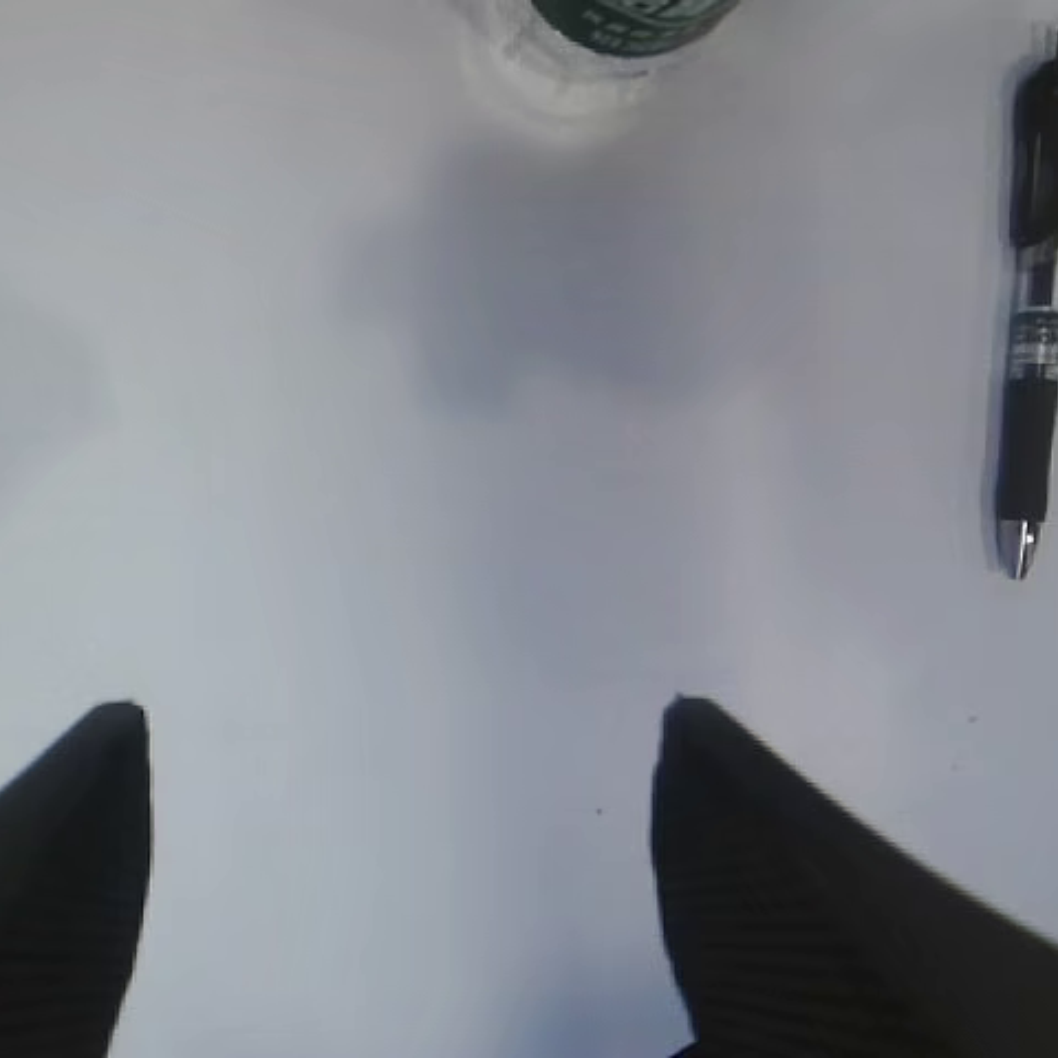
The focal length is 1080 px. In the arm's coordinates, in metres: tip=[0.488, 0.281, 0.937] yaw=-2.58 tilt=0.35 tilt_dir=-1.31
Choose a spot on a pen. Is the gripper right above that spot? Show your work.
Pen: pixel (1052, 93)
Where the gripper would land: (329, 589)
Offset right in the picture ≈ 0.192 m
Offset up in the picture ≈ 0.134 m
Picture right, in the arm's axes = (cos(yaw), sin(yaw)) = (cos(-2.58), sin(-2.58)) = (-0.846, -0.533)
Picture up, in the arm's axes = (-sin(yaw), cos(yaw)) = (0.533, -0.846)
Move = offset right × picture right + offset up × picture up = 0.192 × (-0.846, -0.533) + 0.134 × (0.533, -0.846) = (-0.091, -0.216) m
Goal = tip + move = (0.488, 0.281) + (-0.091, -0.216) = (0.397, 0.065) m
Length of the move = √((-0.091)² + (-0.216)²) = 0.234 m
Lined up (within 0.02 m)? 0.234 ≥ 0.02, so no
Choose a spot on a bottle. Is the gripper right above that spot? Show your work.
Bottle: pixel (567, 65)
Where the gripper would land: (329, 589)
Offset right in the picture ≈ 0.057 m
Offset up in the picture ≈ 0.132 m
Picture right, in the arm's axes = (cos(yaw), sin(yaw)) = (cos(-2.58), sin(-2.58)) = (-0.846, -0.533)
Picture up, in the arm's axes = (-sin(yaw), cos(yaw)) = (0.533, -0.846)
Move = offset right × picture right + offset up × picture up = 0.057 × (-0.846, -0.533) + 0.132 × (0.533, -0.846) = (0.022, -0.142) m
Goal = tip + move = (0.488, 0.281) + (0.022, -0.142) = (0.510, 0.139) m
Length of the move = √(0.022² + (-0.142)²) = 0.144 m
Lined up (within 0.02 m)? 0.144 ≥ 0.02, so no
